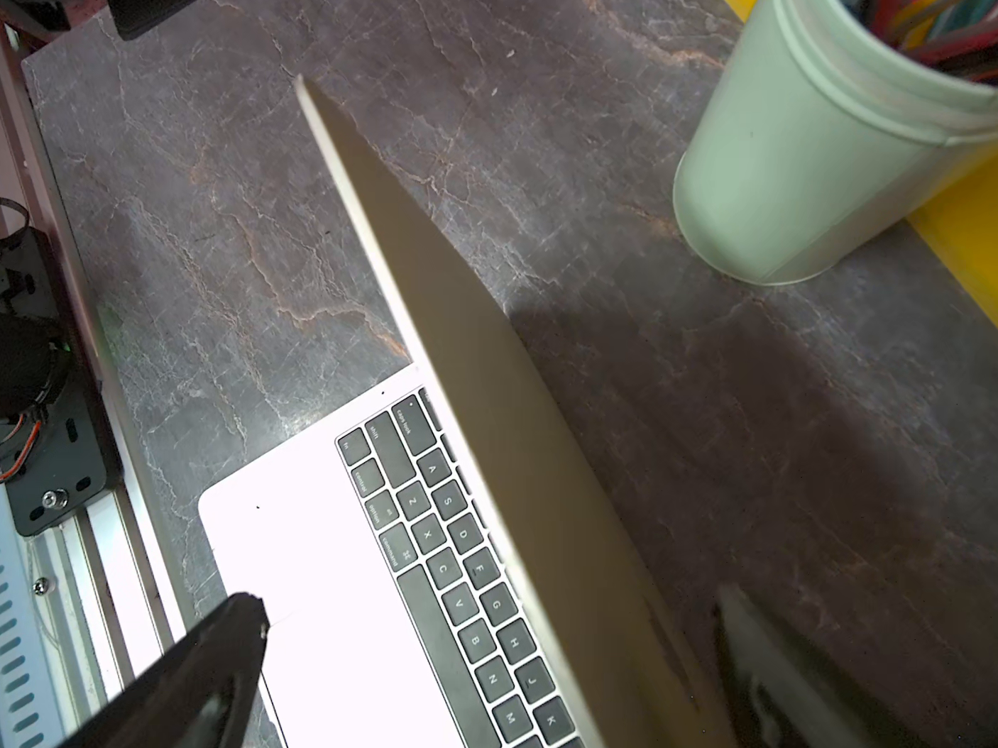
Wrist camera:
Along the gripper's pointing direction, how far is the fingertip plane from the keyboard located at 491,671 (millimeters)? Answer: 92 millimeters
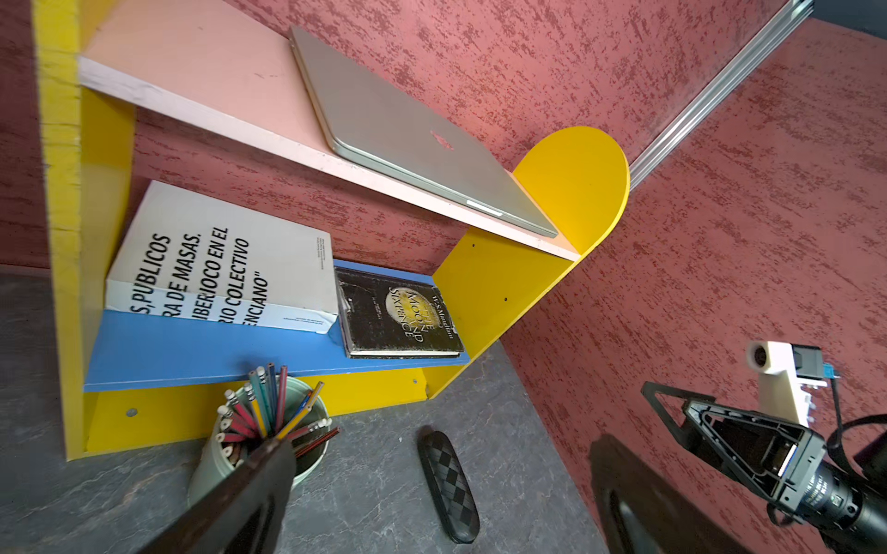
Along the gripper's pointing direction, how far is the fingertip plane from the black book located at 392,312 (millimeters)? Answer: 373 millimeters
